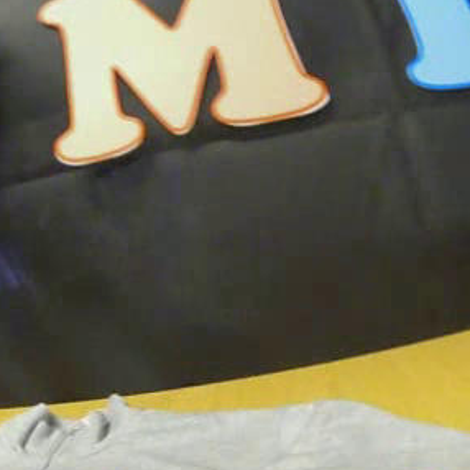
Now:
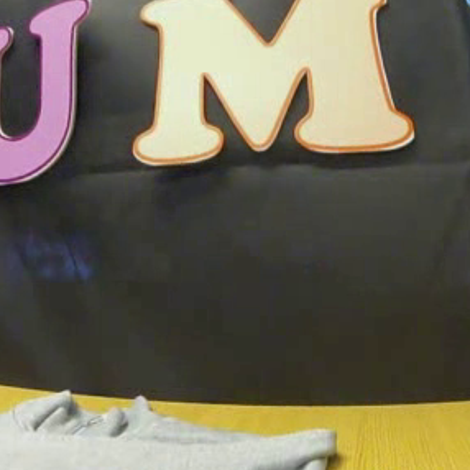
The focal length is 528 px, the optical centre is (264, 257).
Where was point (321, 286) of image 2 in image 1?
[263, 257]
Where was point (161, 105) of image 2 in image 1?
[75, 104]
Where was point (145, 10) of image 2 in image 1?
[43, 12]
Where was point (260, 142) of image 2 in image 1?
[180, 125]
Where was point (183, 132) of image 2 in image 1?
[102, 127]
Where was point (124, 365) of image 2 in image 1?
[87, 367]
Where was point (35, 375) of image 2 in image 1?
[3, 394]
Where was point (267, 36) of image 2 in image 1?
[169, 20]
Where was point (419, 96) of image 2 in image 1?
[328, 57]
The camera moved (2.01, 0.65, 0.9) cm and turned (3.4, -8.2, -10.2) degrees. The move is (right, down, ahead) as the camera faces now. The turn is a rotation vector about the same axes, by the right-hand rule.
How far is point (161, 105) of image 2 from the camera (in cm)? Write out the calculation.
In image 1: (75, 104)
Lens distortion: too large to triangulate
Estimated depth: about 67.5 cm
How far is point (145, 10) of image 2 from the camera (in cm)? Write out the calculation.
In image 1: (43, 12)
Lens distortion: too large to triangulate
Estimated depth: about 69.2 cm
